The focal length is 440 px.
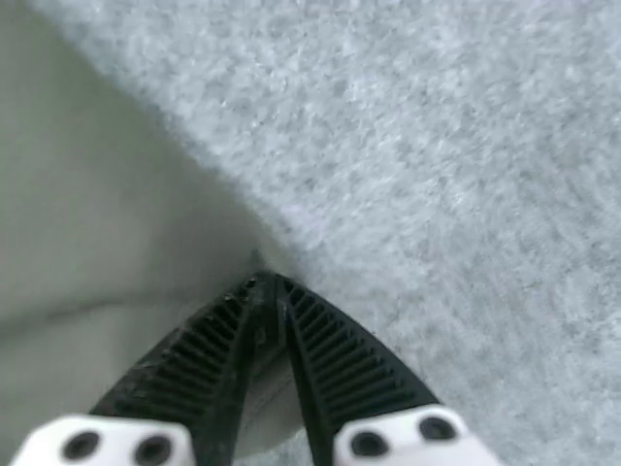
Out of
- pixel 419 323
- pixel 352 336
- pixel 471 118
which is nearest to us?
pixel 352 336

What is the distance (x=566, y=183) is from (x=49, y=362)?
16.3 centimetres

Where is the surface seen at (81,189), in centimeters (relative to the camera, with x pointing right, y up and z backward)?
(-5.7, 0.9, -11.3)

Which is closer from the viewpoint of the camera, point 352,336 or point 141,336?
point 352,336

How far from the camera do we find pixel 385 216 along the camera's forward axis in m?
0.133

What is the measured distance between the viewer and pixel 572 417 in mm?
172

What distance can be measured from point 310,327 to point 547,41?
3.99 inches

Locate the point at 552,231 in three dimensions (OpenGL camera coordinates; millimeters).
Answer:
(80, -2, -143)

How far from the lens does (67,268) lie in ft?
0.392

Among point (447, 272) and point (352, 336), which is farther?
point (447, 272)

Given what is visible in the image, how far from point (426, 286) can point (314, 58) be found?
0.257 feet

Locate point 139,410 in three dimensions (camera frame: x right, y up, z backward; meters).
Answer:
(-0.031, -0.034, -0.082)

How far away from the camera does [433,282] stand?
0.467 ft

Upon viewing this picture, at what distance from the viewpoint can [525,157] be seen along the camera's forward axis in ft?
0.435

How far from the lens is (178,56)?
0.110 m

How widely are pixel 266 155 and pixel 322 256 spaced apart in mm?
35

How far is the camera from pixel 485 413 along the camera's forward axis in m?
0.164

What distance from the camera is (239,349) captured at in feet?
0.334

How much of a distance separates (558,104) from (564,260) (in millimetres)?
52

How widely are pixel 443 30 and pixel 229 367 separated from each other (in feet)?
0.329

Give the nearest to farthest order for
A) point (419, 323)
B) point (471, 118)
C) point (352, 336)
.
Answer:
point (352, 336), point (471, 118), point (419, 323)

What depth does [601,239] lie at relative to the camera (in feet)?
0.479
